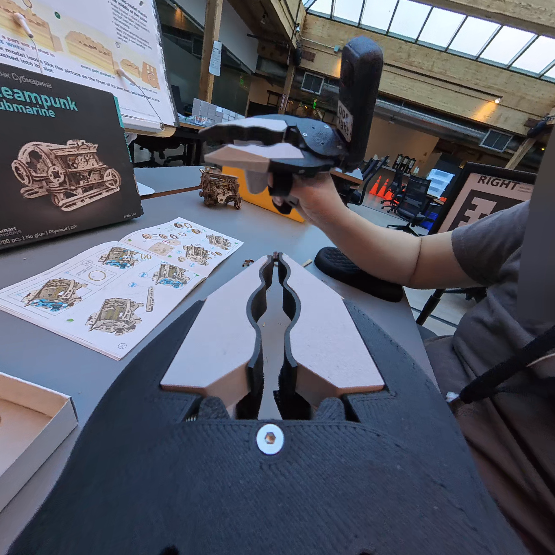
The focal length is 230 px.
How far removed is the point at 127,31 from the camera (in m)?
0.392

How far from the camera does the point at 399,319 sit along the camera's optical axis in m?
0.394

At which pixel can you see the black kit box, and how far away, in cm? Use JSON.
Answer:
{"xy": [60, 165], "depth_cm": 28.3}

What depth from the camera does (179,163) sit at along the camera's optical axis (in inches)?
150.24

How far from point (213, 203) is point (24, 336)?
450 mm

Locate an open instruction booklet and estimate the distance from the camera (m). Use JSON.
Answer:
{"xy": [120, 279], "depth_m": 0.275}

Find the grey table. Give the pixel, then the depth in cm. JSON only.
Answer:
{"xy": [254, 230], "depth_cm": 53.3}

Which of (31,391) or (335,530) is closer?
(335,530)

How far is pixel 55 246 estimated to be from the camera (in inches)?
11.53

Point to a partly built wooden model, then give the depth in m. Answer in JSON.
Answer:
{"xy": [220, 187], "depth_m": 0.560}

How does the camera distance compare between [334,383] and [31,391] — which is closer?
[334,383]

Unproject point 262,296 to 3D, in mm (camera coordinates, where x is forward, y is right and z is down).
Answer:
(106, -7, 9)

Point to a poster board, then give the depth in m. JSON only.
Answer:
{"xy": [90, 45], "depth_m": 0.346}

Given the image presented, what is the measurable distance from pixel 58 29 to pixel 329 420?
53.8 centimetres

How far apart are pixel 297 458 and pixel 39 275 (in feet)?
1.082

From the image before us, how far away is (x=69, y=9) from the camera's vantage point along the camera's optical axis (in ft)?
1.039

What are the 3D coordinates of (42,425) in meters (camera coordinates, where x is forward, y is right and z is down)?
(0.150, -0.151, 0.095)

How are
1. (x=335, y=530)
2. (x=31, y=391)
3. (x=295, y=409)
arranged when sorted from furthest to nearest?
1. (x=295, y=409)
2. (x=31, y=391)
3. (x=335, y=530)

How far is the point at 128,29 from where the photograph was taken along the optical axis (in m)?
0.393

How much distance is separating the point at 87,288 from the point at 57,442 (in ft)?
0.518

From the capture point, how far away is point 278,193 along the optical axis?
0.963 feet

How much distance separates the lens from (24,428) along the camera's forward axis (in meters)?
0.146
